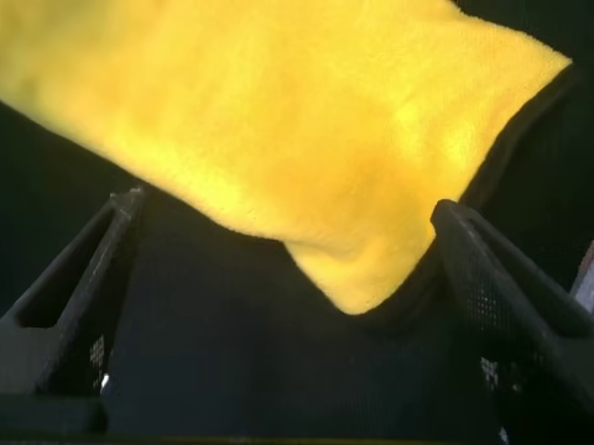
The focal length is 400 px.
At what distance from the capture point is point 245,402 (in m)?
0.21

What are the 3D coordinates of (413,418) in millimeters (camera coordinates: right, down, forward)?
(56, 96, 200)

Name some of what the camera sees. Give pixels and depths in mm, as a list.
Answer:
- towel (272, 125): 204 mm

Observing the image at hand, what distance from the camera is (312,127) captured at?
0.20 m

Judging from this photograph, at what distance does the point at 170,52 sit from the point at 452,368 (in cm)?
21.7

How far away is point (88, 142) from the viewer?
20.8 centimetres

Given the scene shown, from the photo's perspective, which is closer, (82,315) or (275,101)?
(82,315)

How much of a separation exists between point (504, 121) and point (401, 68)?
0.05 metres

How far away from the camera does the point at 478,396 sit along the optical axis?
7.86 inches

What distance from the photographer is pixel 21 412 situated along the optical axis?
0.06 metres

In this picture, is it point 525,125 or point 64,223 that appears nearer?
point 525,125

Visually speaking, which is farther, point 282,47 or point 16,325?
point 282,47

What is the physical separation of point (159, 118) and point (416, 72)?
0.13 m

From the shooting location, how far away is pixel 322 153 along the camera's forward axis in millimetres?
201

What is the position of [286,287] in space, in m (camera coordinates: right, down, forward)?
(-0.006, 0.034, 0.211)

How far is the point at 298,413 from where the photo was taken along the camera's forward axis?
20.5 cm

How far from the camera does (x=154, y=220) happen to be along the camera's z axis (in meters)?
0.22

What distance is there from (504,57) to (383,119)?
62mm
